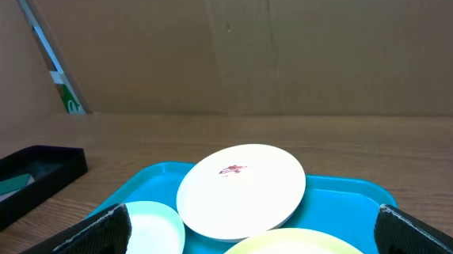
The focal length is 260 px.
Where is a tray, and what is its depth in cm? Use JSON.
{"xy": [336, 211], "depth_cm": 33.7}
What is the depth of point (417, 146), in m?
0.446
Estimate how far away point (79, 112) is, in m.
1.007
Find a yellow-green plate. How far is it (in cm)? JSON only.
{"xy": [289, 247], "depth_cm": 28.5}
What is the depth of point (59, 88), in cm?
96.7
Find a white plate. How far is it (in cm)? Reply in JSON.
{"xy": [241, 189], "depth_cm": 39.8}
